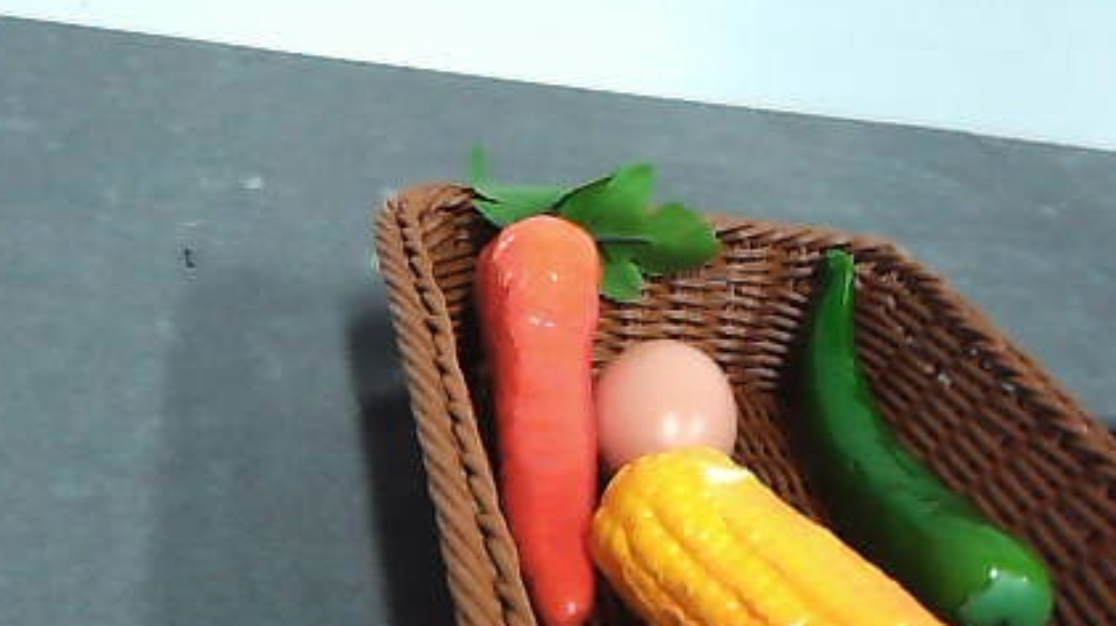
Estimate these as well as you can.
1. quick one: does the green pepper move right or left to get to the red-orange carrot?
Left
2. width of the red-orange carrot more than 0.04 m? True or false?
False
3. From the green pepper, is the red-orange carrot down or up in the frame?
Up
